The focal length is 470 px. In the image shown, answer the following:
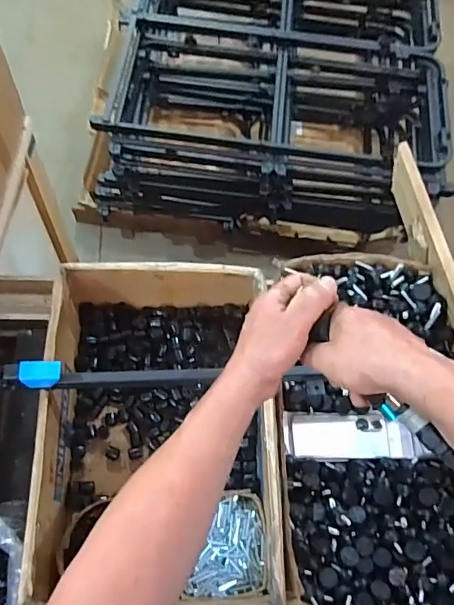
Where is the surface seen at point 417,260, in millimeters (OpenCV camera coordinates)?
(347, -71, 909)

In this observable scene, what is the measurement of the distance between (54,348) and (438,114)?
143.2 centimetres

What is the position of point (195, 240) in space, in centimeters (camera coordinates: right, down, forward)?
(-12.7, -22.8, 187.8)

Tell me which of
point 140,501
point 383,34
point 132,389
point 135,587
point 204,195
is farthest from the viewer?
point 383,34

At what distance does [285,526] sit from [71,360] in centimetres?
44.9

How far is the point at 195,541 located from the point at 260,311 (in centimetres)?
23.0

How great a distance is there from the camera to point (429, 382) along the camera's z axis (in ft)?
1.252

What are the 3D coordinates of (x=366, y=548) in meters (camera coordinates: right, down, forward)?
(0.210, 0.373, 0.684)

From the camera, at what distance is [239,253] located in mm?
1880

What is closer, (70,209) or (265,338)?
(265,338)

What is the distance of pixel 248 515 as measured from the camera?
2.325 ft

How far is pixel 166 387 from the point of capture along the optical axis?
32.60 inches

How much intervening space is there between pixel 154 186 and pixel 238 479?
3.913 feet

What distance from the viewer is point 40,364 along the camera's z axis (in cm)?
61.4

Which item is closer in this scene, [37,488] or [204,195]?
[37,488]

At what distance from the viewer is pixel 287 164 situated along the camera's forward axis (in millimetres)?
1456

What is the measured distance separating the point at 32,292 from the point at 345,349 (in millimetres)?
803

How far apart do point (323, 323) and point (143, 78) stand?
146.6cm

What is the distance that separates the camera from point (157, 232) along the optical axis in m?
1.893

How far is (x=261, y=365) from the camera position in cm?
45.6

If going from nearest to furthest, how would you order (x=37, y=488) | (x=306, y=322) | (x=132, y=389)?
(x=306, y=322) → (x=37, y=488) → (x=132, y=389)

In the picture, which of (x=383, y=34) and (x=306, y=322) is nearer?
(x=306, y=322)

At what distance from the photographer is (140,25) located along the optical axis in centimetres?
166.0
